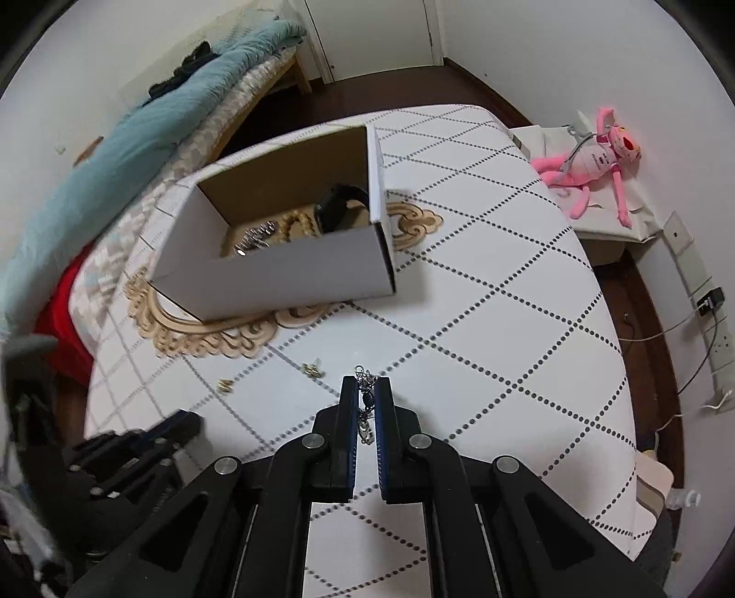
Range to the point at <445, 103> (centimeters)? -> 113 cm
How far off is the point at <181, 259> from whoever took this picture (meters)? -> 0.20 m
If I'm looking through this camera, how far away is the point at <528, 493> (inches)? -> 2 in
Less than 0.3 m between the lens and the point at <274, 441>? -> yes
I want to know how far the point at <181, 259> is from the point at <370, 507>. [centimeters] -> 23 cm
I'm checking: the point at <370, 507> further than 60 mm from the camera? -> yes
